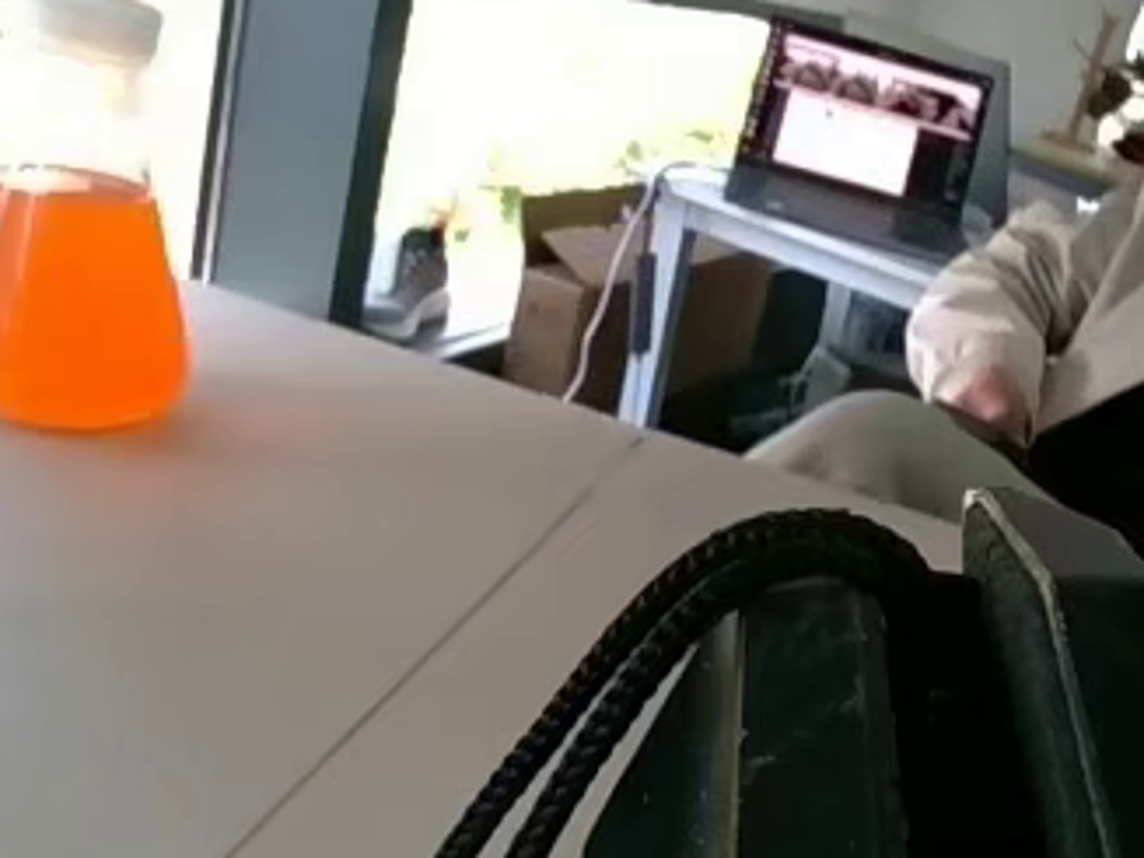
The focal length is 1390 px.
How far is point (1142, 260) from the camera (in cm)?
110.6
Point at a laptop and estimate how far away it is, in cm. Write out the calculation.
Position in the image: (862, 131)
Edges: (751, 108), (974, 169)
Apparent span = √((974 − 751)² + (169 − 108)²) = 231 px
Actual span ≈ 27.4 cm
Depth = focal length × actual span ÷ apparent span = 1390 × 27.4 ÷ 231 = 164.9 cm
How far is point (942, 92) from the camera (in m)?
1.612
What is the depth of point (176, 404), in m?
0.597
